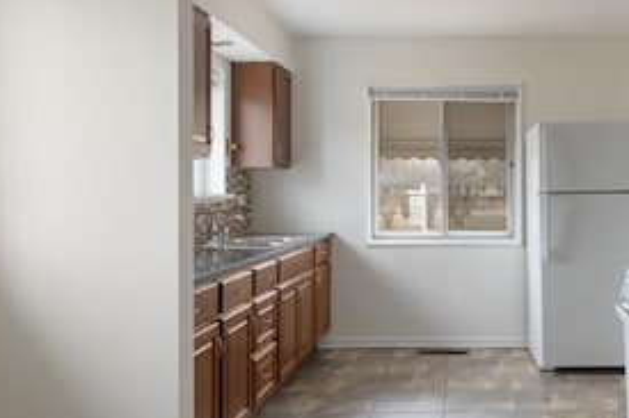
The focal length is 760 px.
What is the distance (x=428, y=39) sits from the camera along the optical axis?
5610 millimetres

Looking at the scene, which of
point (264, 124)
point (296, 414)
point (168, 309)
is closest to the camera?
point (168, 309)

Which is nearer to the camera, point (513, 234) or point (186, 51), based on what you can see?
point (186, 51)

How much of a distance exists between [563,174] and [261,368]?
2.29m

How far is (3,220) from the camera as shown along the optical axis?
98.1 inches

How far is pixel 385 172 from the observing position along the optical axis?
5844 mm

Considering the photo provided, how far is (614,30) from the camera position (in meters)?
5.18

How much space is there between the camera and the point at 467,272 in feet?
18.4

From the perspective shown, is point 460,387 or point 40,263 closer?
point 40,263

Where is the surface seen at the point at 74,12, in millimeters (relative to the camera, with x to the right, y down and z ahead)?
(-698, -589, 2448)

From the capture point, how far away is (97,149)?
8.03ft

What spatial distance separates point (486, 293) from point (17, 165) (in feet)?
12.7

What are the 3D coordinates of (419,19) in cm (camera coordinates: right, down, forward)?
(71, -127, 507)

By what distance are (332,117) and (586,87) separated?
1.90 meters

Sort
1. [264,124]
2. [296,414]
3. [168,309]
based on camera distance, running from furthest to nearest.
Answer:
[264,124], [296,414], [168,309]

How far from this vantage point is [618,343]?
4660mm

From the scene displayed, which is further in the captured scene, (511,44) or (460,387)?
(511,44)

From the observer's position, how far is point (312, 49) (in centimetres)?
576

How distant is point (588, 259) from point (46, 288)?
11.2ft

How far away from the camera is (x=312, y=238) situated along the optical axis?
5.14 meters

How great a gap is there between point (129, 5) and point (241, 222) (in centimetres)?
321

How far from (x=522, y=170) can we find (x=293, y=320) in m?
2.17

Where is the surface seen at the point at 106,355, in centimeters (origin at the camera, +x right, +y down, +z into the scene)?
(-61, 44, 246)
